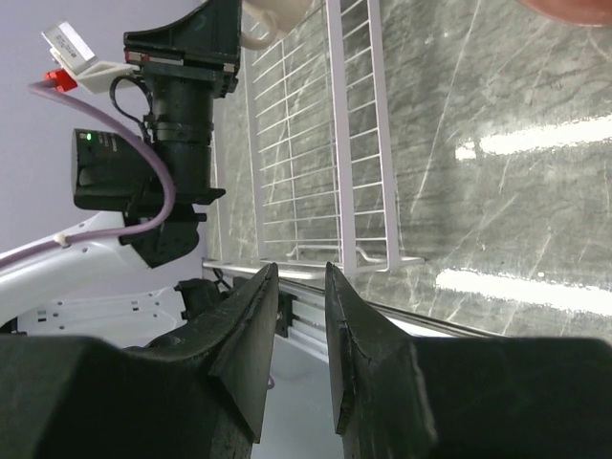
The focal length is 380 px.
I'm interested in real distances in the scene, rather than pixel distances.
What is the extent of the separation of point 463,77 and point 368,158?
0.427 ft

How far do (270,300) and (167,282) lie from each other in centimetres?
78.6

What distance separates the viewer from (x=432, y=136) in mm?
360

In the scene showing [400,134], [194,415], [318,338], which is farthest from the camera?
[318,338]

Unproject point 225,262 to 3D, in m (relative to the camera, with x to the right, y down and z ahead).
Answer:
(-0.186, 0.073, 0.791)

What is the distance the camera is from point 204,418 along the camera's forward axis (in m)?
0.06

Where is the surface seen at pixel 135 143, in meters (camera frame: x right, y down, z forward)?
(-0.154, -0.072, 0.322)

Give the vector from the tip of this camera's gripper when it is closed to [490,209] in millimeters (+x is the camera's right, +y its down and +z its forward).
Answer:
(155, -33, 167)

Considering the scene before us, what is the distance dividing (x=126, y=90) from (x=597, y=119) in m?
0.82

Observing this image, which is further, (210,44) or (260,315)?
(210,44)

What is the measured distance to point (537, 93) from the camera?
0.923 feet

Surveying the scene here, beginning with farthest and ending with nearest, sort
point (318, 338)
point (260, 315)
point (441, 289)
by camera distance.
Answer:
point (318, 338)
point (441, 289)
point (260, 315)

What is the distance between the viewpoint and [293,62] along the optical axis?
1.804 ft

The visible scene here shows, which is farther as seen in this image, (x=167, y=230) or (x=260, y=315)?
(x=167, y=230)

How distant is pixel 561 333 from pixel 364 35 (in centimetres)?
35.7

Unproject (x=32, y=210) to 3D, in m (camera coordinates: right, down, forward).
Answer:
(-0.526, -0.031, 0.695)

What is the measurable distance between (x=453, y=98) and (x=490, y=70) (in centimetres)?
3.8

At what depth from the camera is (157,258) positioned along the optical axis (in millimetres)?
392

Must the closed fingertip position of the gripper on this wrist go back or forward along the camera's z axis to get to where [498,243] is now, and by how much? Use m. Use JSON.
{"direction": "forward", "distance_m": 0.162}

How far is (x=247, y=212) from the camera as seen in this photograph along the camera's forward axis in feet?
2.28

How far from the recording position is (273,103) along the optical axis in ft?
1.98

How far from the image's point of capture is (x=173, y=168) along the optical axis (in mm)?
347

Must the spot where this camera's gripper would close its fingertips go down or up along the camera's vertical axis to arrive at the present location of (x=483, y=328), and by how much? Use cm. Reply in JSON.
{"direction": "down", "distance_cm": 7.0}

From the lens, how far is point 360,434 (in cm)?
6.1

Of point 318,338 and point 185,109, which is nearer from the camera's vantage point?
point 185,109

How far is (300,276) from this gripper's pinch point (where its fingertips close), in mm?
395

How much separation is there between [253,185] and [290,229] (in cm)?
11.3
